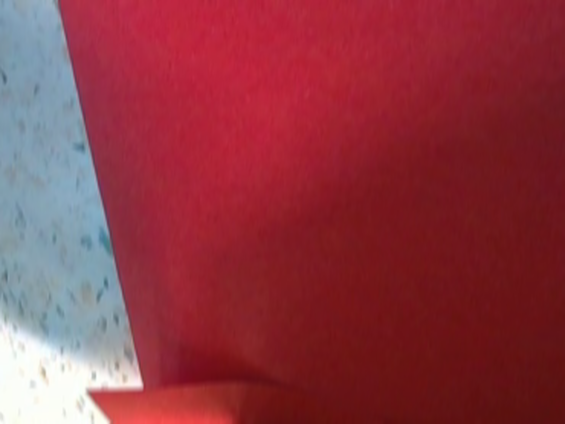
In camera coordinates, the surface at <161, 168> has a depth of 0.081m.
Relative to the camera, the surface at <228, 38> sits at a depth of 0.068m.
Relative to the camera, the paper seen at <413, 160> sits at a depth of 0.059m.
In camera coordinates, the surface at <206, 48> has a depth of 0.070m.
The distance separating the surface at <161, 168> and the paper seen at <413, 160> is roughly 0.037m.
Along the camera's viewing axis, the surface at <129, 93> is 0.081m out.
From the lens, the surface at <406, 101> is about 0.058m away.
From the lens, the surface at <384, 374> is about 0.069m away.
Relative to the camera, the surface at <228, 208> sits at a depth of 0.076m.
